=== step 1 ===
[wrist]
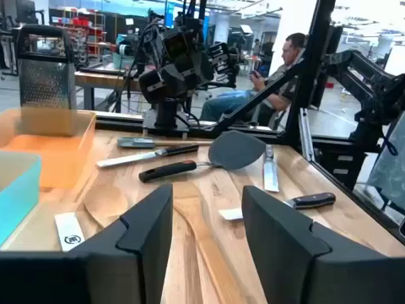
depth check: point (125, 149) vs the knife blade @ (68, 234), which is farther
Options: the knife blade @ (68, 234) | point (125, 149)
point (125, 149)
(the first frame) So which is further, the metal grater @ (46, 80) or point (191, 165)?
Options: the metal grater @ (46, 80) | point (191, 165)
the metal grater @ (46, 80)
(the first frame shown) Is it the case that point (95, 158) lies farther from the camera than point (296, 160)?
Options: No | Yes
No
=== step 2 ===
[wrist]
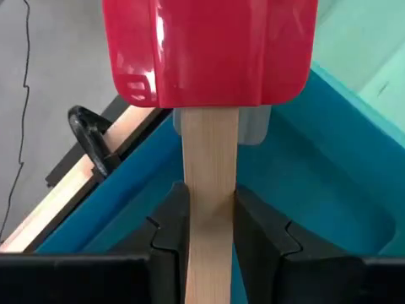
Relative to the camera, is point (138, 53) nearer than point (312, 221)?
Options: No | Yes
Yes
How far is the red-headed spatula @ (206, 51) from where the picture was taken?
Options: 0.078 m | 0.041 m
0.078 m
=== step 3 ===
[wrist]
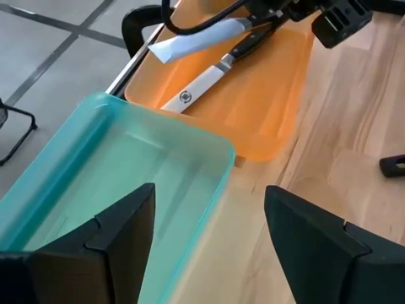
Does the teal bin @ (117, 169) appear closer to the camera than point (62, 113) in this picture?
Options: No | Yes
Yes
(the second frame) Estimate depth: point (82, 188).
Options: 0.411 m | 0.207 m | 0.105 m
0.207 m
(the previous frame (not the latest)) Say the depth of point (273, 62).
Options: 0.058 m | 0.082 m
0.082 m
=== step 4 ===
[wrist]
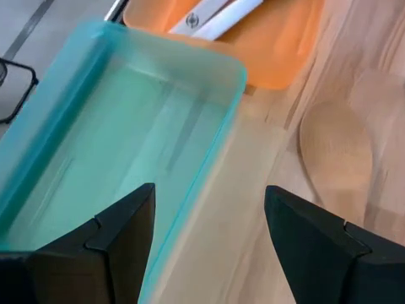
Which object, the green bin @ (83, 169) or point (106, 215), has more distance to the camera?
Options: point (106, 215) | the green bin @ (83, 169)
the green bin @ (83, 169)
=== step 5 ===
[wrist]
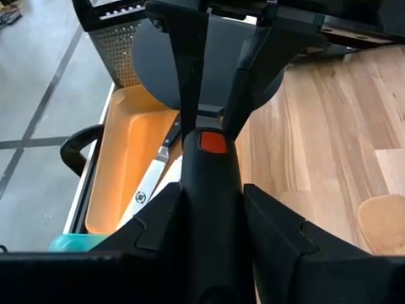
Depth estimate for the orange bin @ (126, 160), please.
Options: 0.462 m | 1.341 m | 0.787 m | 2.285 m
0.462 m
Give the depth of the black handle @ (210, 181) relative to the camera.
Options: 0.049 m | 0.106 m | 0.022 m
0.106 m
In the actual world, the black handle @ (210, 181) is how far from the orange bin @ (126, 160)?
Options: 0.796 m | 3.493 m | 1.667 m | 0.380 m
0.380 m
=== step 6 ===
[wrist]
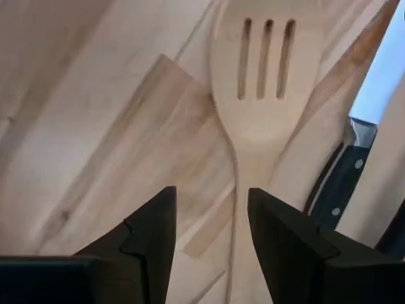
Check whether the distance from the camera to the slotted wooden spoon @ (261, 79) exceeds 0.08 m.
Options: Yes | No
Yes
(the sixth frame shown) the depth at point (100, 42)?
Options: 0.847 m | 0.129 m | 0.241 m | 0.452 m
0.129 m
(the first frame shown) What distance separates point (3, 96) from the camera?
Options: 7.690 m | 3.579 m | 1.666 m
3.579 m
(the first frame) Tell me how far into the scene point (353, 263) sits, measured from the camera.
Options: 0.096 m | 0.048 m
0.048 m
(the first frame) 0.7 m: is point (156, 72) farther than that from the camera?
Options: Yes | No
No
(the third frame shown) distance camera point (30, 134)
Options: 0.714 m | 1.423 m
1.423 m
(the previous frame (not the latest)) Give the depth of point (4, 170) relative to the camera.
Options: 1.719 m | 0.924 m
1.719 m
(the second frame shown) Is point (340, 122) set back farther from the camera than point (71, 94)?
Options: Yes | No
No
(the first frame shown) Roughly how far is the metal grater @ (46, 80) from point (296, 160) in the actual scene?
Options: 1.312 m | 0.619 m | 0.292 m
0.619 m
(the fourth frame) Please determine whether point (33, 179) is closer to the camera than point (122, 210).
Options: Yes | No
No
